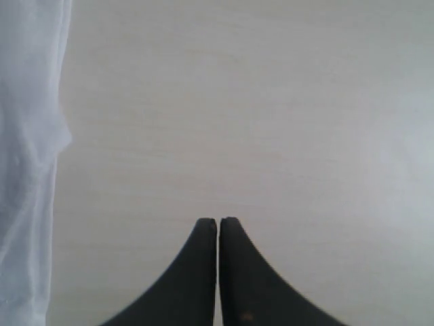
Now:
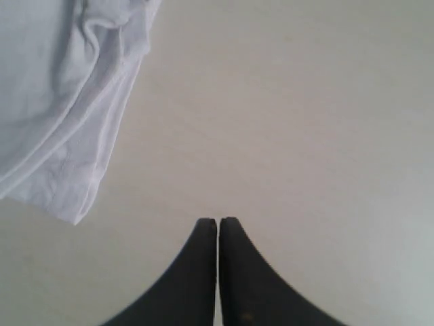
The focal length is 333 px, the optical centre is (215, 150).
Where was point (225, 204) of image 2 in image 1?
[103, 276]
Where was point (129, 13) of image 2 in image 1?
out of view
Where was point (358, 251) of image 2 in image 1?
[276, 257]
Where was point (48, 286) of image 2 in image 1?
out of view
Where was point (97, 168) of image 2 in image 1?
out of view
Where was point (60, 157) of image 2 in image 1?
out of view
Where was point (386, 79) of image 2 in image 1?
[231, 58]
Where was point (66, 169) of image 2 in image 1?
out of view
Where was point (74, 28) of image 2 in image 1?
out of view
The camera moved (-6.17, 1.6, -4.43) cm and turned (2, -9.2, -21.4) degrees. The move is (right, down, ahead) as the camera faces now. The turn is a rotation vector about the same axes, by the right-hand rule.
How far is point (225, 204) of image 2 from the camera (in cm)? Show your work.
In image 1: (103, 276)
Lens distortion: small
Corrected for the turn = (103, 276) rotated by (-2, 9.2, 21.4) degrees = (120, 244)
Parallax in x = 120 - 225 = -105 px
Pixels from centre = 120 - 215 = -95 px
Depth = (focal length × move right - pixels from centre × move ahead) / parallax = (333 × (-6.17) - (-95) × (-4.43)) / (-105) = (-2054.61 - 420.85) / (-105) = -2475.46 / (-105) = 23.6 cm
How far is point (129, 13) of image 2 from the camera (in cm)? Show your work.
In image 1: out of view, so can't triangulate
Estimated depth ≈ 21.5 cm
